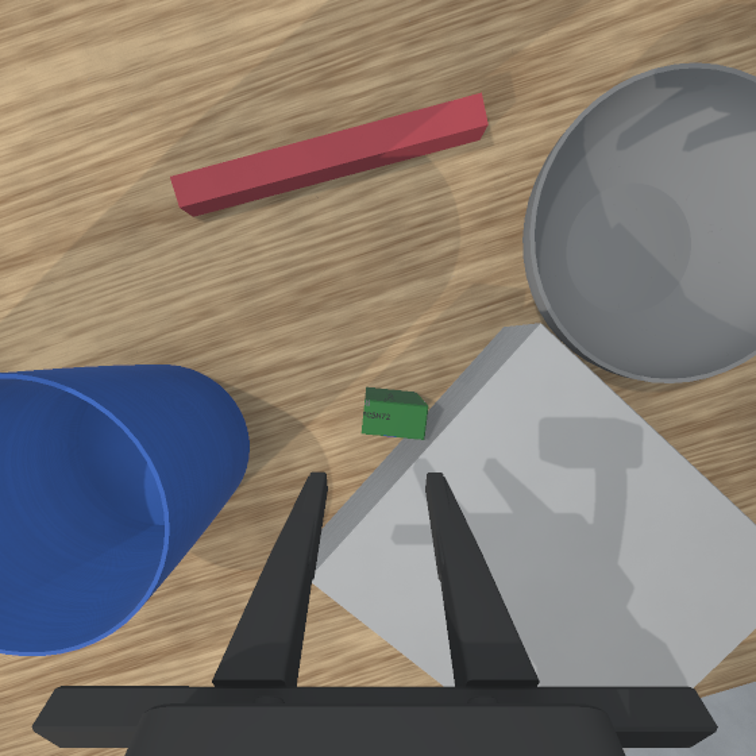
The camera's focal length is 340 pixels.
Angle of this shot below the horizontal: 84°
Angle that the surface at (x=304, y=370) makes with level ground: 0°
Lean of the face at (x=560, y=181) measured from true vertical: 57°
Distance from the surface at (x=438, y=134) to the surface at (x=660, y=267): 17.2 centimetres
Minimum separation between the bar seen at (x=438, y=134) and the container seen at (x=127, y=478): 9.8 centimetres
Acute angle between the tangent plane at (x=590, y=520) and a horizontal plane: 0°
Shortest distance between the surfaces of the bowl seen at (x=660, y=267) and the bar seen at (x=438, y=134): 4.2 centimetres
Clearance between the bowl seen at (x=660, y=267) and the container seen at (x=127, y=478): 19.8 centimetres
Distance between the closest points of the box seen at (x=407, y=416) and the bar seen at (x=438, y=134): 13.8 centimetres
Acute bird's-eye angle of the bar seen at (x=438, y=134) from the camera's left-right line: 15°
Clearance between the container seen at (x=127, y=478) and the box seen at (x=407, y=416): 7.9 centimetres
